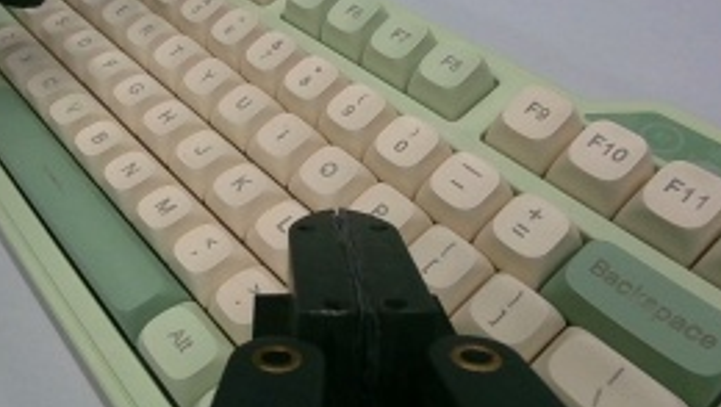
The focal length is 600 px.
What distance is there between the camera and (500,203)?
0.148m

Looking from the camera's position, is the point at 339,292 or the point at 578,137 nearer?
the point at 339,292

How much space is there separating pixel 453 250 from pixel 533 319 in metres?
0.023

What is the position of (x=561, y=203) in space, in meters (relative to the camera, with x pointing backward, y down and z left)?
(-0.149, 0.000, -0.047)

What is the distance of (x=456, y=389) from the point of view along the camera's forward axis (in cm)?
6.3

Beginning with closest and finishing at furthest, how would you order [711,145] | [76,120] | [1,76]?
1. [711,145]
2. [76,120]
3. [1,76]

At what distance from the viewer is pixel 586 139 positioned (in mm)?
150

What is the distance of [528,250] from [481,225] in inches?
0.52

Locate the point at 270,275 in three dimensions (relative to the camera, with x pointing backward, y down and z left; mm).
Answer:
(-143, 17, 22)

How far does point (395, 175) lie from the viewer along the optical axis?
0.156m

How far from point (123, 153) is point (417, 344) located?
0.126m

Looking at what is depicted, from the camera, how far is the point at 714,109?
206mm

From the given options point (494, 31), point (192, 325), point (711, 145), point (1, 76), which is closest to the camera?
point (192, 325)

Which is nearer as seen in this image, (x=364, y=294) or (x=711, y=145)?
(x=364, y=294)

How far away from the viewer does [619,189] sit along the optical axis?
144mm

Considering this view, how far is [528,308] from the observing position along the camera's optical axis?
13.1 centimetres

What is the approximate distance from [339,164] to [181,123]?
2.03 inches

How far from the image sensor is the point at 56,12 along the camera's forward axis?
0.219 metres

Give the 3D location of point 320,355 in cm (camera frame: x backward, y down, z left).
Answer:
(-6.9, 1.8, 0.5)

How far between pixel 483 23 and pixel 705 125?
0.101 metres

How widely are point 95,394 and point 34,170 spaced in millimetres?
69

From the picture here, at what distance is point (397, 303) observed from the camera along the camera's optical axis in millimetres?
77
